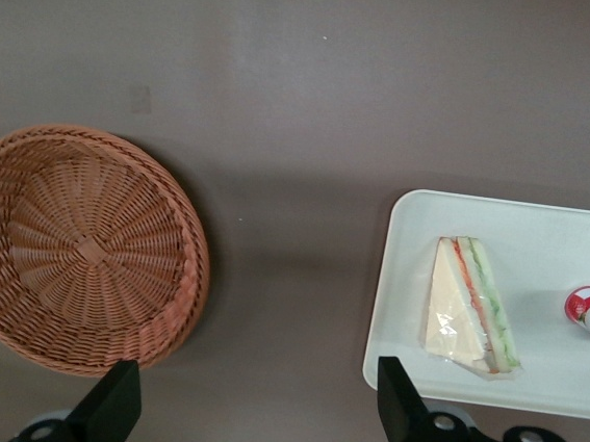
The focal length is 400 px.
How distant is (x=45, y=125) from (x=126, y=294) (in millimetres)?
215

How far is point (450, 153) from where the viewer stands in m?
0.452

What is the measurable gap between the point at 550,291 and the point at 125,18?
0.577m

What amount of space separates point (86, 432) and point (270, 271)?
386mm

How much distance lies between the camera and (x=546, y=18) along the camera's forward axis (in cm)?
41.5

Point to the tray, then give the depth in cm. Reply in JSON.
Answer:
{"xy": [408, 273], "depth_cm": 48.5}

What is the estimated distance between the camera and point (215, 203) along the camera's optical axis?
474 mm

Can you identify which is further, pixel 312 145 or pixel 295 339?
pixel 295 339

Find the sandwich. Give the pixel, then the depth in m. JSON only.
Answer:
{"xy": [467, 306], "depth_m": 0.419}

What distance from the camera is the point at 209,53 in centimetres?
43.3

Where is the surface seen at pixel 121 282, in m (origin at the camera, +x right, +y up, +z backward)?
(-0.213, -0.075, -0.490)

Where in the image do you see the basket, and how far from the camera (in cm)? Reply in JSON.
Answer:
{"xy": [75, 247], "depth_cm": 48.3}

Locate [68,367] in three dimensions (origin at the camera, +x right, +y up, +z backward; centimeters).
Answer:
(-27.0, -17.5, -47.4)

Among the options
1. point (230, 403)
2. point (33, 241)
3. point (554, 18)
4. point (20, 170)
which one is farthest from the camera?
point (230, 403)

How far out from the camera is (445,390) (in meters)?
0.520

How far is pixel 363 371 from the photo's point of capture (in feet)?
1.678

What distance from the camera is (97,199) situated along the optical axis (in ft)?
1.530

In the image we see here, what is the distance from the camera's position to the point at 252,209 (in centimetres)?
47.4

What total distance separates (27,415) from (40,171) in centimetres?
35.7

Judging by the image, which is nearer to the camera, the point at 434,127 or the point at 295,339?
the point at 434,127
